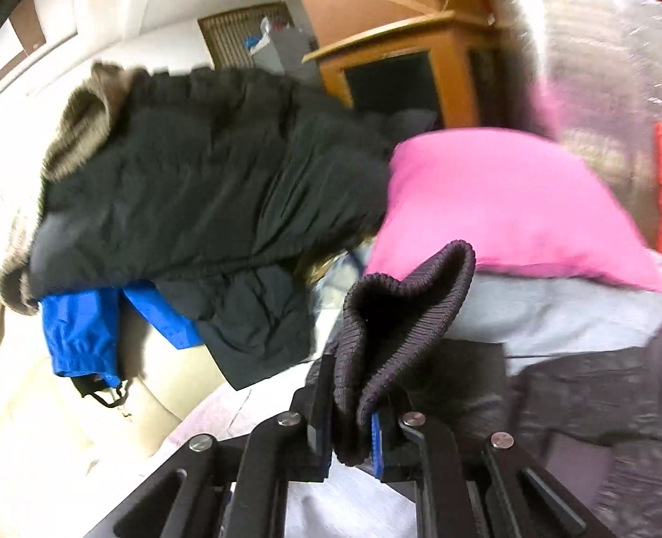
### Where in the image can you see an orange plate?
Not in view

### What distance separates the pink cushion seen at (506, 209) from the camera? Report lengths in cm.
24.7 cm

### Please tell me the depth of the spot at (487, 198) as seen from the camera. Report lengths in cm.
25.7 cm

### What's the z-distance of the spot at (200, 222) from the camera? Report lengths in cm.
31.0 cm

